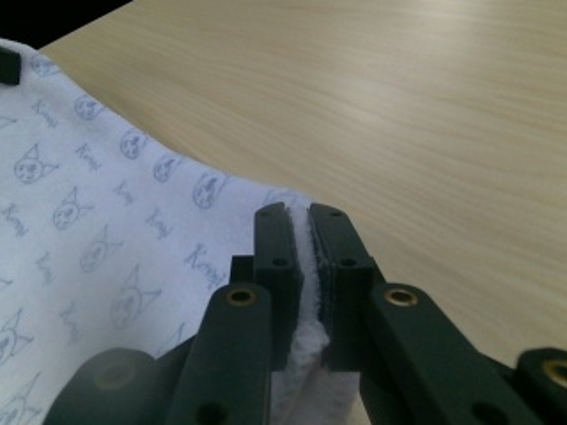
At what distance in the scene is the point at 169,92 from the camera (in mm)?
342

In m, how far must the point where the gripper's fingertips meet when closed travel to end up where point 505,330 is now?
0.11

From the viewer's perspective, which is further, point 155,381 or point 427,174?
point 427,174

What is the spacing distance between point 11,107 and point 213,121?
0.467 feet

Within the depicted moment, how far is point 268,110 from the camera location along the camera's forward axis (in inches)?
11.67

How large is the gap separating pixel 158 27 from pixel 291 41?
7.46 inches

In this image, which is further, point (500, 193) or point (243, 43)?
point (243, 43)

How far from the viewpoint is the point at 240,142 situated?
276 mm

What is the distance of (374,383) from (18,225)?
0.24 metres

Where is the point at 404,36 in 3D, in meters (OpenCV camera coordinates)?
(0.103, -0.151, 0.334)

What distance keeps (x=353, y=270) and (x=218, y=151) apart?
0.689 feet

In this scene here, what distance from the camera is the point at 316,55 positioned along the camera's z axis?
1.110 feet

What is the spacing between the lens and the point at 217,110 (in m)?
0.31

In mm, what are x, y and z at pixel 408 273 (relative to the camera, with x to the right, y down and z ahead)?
(59, 29, 187)

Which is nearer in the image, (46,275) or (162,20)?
(46,275)

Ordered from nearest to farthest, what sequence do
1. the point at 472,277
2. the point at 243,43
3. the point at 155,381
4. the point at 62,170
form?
the point at 155,381 < the point at 472,277 < the point at 62,170 < the point at 243,43

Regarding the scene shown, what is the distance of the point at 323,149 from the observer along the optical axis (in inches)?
10.07

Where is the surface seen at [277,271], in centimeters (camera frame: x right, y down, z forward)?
(-0.1, 1.2, 7.8)

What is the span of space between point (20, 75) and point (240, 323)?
292 millimetres

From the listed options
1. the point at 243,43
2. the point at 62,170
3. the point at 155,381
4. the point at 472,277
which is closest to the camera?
the point at 155,381

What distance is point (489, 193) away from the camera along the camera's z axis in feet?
0.69

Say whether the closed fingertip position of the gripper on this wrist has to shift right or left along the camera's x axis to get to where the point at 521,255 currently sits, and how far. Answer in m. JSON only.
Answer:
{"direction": "right", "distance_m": 0.107}

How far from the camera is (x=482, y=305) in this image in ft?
0.56

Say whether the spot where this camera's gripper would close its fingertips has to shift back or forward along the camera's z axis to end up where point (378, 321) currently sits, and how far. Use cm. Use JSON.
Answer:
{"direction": "back", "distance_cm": 4.4}

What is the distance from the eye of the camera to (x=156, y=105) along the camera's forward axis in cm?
33.2

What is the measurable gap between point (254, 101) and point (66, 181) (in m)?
0.15

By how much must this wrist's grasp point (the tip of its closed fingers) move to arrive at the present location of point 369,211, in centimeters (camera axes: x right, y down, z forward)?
(4.4, -0.7, 10.3)
